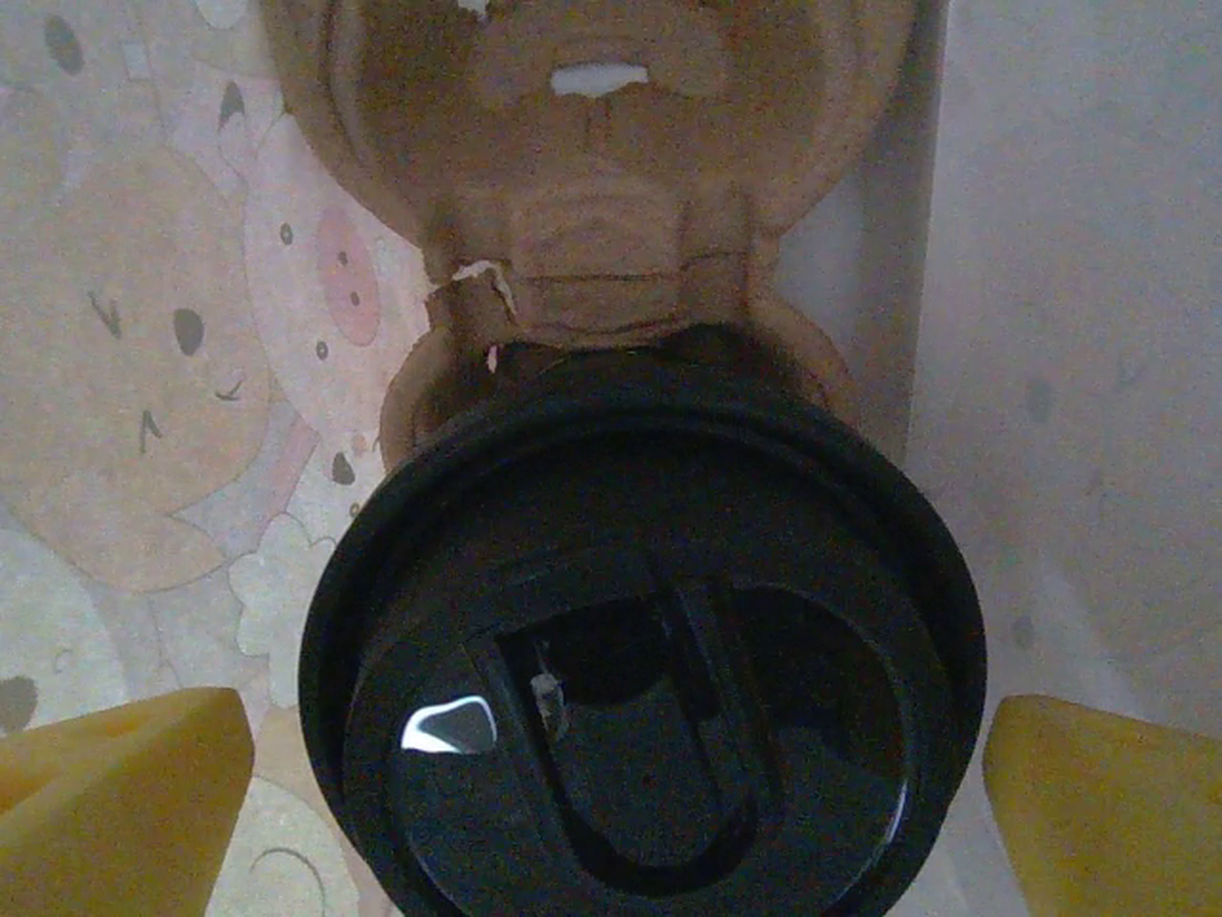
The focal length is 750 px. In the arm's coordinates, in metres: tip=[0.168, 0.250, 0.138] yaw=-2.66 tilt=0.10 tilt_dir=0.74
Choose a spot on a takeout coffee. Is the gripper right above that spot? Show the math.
Takeout coffee: at (640, 652)
Where the gripper would land: (618, 727)
Error right in the picture ≈ 0.003 m
Error up in the picture ≈ 0.020 m
Picture right, in the arm's axes = (cos(yaw), sin(yaw)) = (cos(-2.66), sin(-2.66)) = (-0.886, -0.463)
Picture up, in the arm's axes = (-sin(yaw), cos(yaw)) = (0.463, -0.886)
Move = error right × picture right + error up × picture up = 0.003 × (-0.886, -0.463) + 0.020 × (0.463, -0.886) = (0.007, -0.019) m
Goal = tip + move = (0.168, 0.250) + (0.007, -0.019) = (0.175, 0.231) m
Distance to move = √(0.007² + (-0.019)²) = 0.02025 m
Lined up (within 0.02 m)? 0.02025 ≥ 0.02, so no
